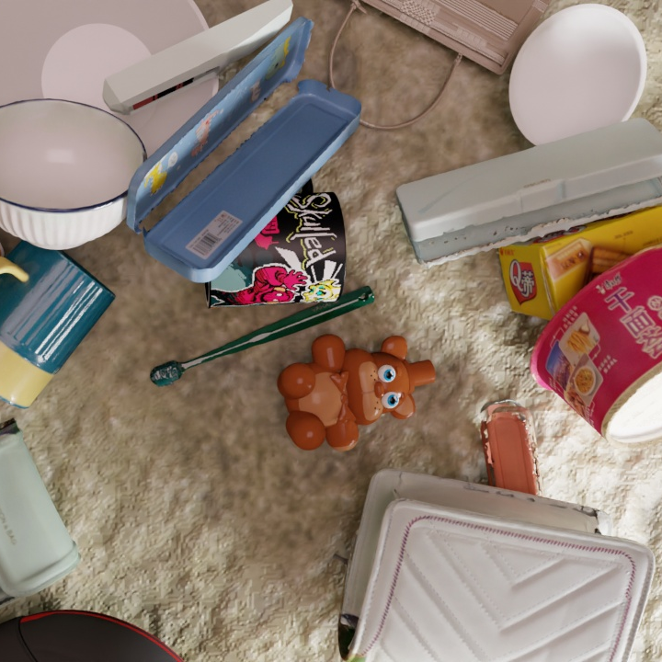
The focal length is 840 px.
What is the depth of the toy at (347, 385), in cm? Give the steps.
Edges: (277, 379), (434, 379)
Real size ≈ 12.3 cm
Size in pixels = 434 − 277 = 157 px
Depth = focal length × real size / size in pixels = 840 × 12.3 / 157 = 65.8 cm
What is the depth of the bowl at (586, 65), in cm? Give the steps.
Edges: (577, 5), (577, 134)
Real size ≈ 10.1 cm
Size in pixels = 134 − 5 = 129 px
Depth = focal length × real size / size in pixels = 840 × 10.1 / 129 = 65.8 cm
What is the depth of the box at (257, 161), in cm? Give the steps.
Edges: (311, 30), (125, 217)
Real size ≈ 18.2 cm
Size in pixels = √((311 − 125)² + (217 − 30)²) = 264 px
Depth = focal length × real size / size in pixels = 840 × 18.2 / 264 = 57.9 cm
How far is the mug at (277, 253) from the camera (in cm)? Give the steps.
Edges: (205, 284), (343, 284)
Real size ≈ 10.4 cm
Size in pixels = 343 − 205 = 138 px
Depth = focal length × real size / size in pixels = 840 × 10.4 / 138 = 63.3 cm
